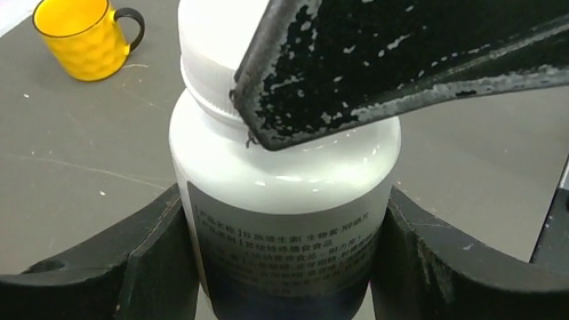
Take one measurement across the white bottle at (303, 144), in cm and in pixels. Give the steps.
True size ≈ 4.6 cm
Edge pixels: (177, 173), (398, 124)
Size in pixels = √((398 − 177)² + (173 − 124)²) = 226 px
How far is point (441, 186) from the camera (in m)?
0.472
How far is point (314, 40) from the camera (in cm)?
5.8
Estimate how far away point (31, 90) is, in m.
0.566
